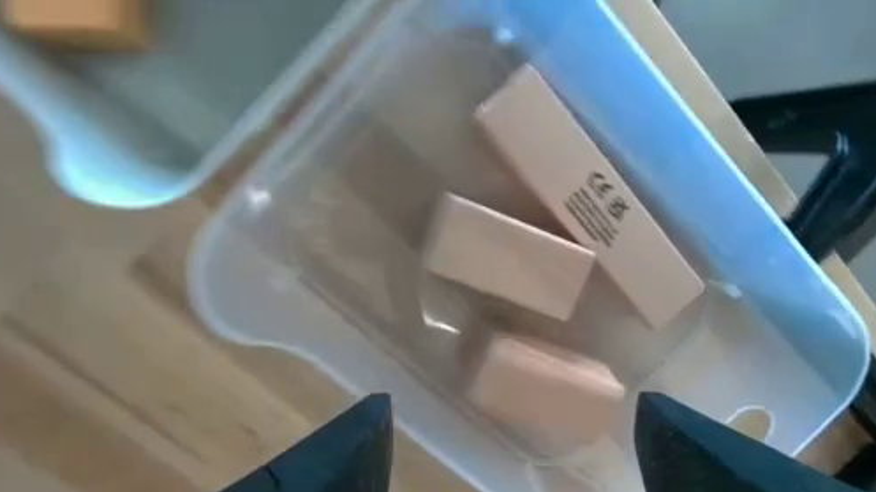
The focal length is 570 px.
What depth does the camera see the plain pale wood block at column 487, row 253 at?
(A) 0.365 metres
(B) 0.214 metres
(C) 0.125 metres
(D) 0.622 metres

B

How wide is the plain pale wood block at column 487, row 253 where the fingers would close on it?
(A) 0.010 metres
(B) 0.006 metres
(C) 0.017 metres
(D) 0.029 metres

D

From the image, estimate how long the plain pale wood block at column 487, row 253 really is.
(A) 0.063 metres
(B) 0.035 metres

A

